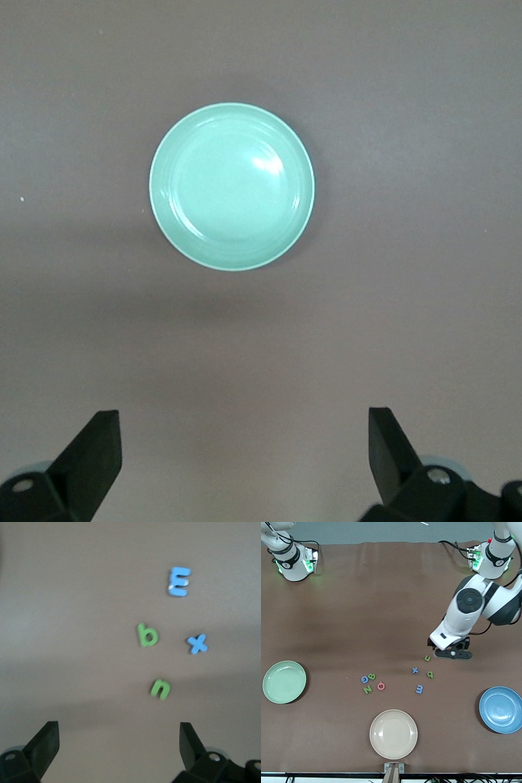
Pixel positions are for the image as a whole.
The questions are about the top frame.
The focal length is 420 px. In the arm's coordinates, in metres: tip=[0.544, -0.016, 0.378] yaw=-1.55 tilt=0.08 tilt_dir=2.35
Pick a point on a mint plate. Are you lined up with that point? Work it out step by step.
Mint plate: at (232, 184)
Going straight down, the gripper lands at: (279, 257)
Offset right in the image ≈ -0.058 m
Offset up in the image ≈ 0.092 m
Image right, in the arm's axes = (cos(yaw), sin(yaw)) = (cos(-1.55), sin(-1.55)) = (0.021, -1.000)
Image up, in the arm's axes = (-sin(yaw), cos(yaw)) = (1.000, 0.021)
Move = offset right * image right + offset up * image up = -0.058 * (0.021, -1.000) + 0.092 * (1.000, 0.021) = (0.091, 0.060) m
New position = tip + move = (0.544, -0.016) + (0.091, 0.060) = (0.635, 0.044) m
Length of the move = sqrt(0.091^2 + 0.060^2) = 0.109 m
Lined up (within 0.02 m)? 0.109 >= 0.02, so no
